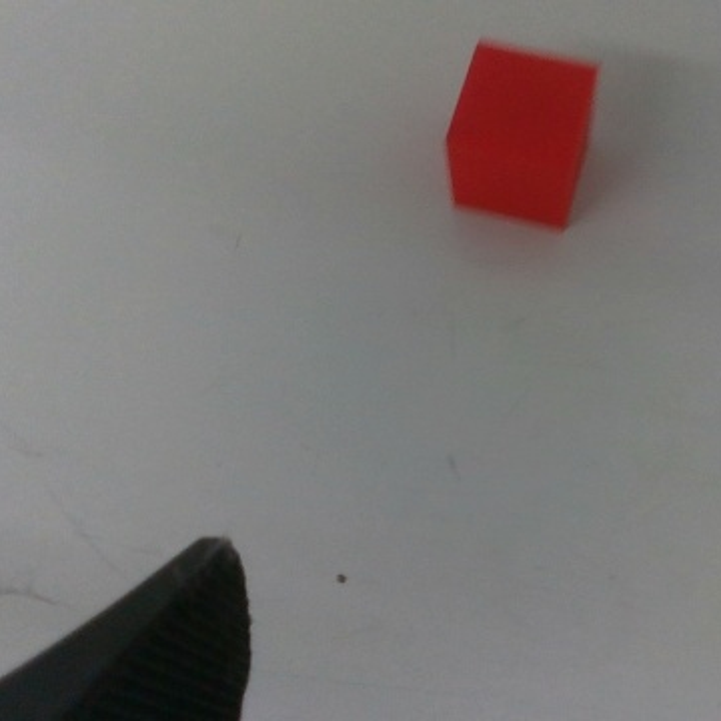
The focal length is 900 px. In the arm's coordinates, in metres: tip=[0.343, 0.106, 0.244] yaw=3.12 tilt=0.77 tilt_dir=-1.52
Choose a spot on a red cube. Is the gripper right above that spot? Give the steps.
Red cube: at (523, 111)
Going straight down, the gripper lands at: (537, 701)
Offset right in the picture ≈ 0.000 m
Offset up in the picture ≈ 0.208 m
Picture right, in the arm's axes = (cos(yaw), sin(yaw)) = (cos(3.12), sin(3.12)) = (-1.000, 0.022)
Picture up, in the arm's axes = (-sin(yaw), cos(yaw)) = (-0.022, -1.000)
Move = offset right × picture right + offset up × picture up = 0.000 × (-1.000, 0.022) + 0.208 × (-0.022, -1.000) = (-0.005, -0.208) m
Goal = tip + move = (0.343, 0.106) + (-0.005, -0.208) = (0.338, -0.102) m
Distance to move = √((-0.005)² + (-0.208)²) = 0.208 m
Lined up (within 0.02 m)? 0.208 ≥ 0.02, so no
